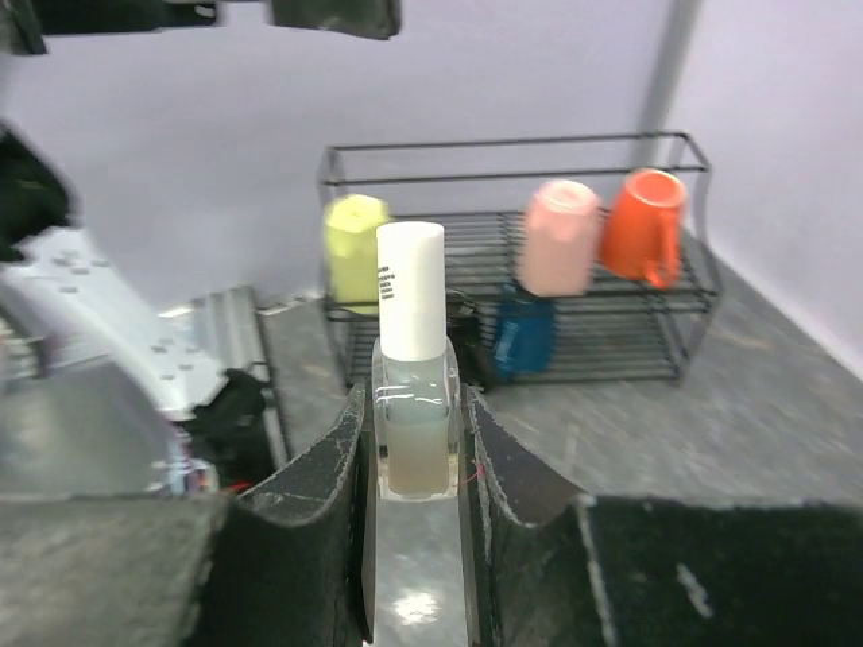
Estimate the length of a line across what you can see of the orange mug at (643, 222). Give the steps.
Actual size ≈ 12.3 cm
Edges: (637, 280), (649, 169)
Size in pixels = √((649 − 637)² + (280 − 169)²) = 112 px
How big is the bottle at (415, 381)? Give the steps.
Actual size ≈ 6.4 cm
Edges: (409, 221), (420, 500)
Size in pixels = √((420 − 409)² + (500 − 221)²) = 279 px
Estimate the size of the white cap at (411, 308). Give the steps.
Actual size ≈ 3.2 cm
Edges: (410, 221), (413, 360)
Size in pixels = √((413 − 410)² + (360 − 221)²) = 139 px
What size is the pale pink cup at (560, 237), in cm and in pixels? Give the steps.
Actual size ≈ 12.2 cm
Edges: (553, 296), (567, 181)
Size in pixels = √((567 − 553)² + (296 − 181)²) = 116 px
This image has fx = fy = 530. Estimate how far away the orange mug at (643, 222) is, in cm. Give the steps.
Depth = focal length × actual size ÷ size in pixels = 530 × 12.3 ÷ 112 = 58.2 cm
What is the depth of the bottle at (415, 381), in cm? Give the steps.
Depth = focal length × actual size ÷ size in pixels = 530 × 6.4 ÷ 279 = 12.2 cm
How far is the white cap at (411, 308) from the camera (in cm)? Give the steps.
Depth = focal length × actual size ÷ size in pixels = 530 × 3.2 ÷ 139 = 12.2 cm
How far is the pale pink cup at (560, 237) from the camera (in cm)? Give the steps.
Depth = focal length × actual size ÷ size in pixels = 530 × 12.2 ÷ 116 = 55.7 cm
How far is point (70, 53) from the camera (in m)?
0.553
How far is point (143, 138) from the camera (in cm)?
63.2
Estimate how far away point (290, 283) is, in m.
0.863
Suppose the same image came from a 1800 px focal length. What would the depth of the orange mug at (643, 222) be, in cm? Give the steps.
Depth = focal length × actual size ÷ size in pixels = 1800 × 12.3 ÷ 112 = 197.7 cm
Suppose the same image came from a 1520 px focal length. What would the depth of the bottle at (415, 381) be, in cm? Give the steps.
Depth = focal length × actual size ÷ size in pixels = 1520 × 6.4 ÷ 279 = 34.9 cm
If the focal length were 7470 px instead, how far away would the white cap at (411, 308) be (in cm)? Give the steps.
Depth = focal length × actual size ÷ size in pixels = 7470 × 3.2 ÷ 139 = 172.0 cm
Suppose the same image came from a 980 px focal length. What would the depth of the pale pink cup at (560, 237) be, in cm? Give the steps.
Depth = focal length × actual size ÷ size in pixels = 980 × 12.2 ÷ 116 = 103.1 cm
